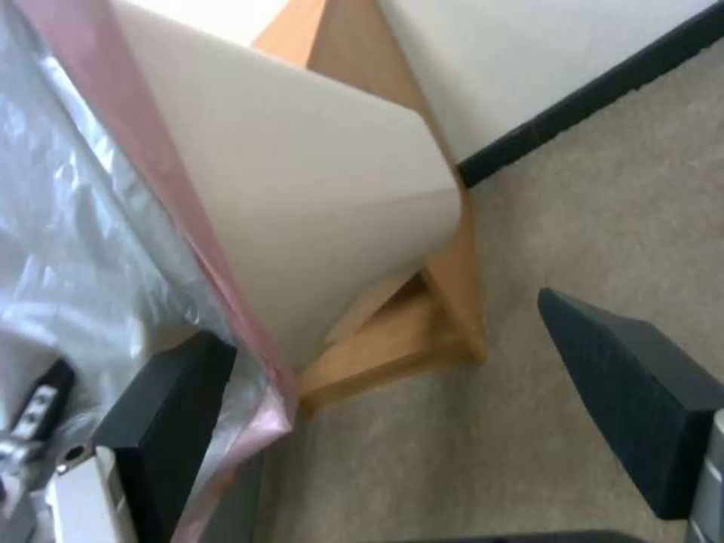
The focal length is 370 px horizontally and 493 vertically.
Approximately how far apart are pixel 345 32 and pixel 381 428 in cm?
48.4

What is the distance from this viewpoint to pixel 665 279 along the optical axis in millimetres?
490

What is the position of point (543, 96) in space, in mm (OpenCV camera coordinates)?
(346, -251, 689)

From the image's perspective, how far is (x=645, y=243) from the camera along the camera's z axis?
0.52 metres

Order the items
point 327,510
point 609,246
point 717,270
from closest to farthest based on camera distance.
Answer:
point 717,270, point 609,246, point 327,510

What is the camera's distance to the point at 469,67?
0.67 metres

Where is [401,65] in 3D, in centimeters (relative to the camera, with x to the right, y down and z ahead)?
(6.8, -26.8, 62.6)

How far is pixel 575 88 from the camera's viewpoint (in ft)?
2.21

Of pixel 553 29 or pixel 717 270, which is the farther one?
pixel 553 29

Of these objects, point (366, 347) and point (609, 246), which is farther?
point (366, 347)

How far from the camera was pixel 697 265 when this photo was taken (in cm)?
47.5

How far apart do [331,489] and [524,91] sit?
0.67 meters

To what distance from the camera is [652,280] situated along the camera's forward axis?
498 millimetres

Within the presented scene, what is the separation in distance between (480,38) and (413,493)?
584mm

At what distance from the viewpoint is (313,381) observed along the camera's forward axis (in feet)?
2.44

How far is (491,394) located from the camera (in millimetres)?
560

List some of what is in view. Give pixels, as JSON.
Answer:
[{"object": "cream trash can wall", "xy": [317, 225]}]

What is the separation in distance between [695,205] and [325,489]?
0.68 m
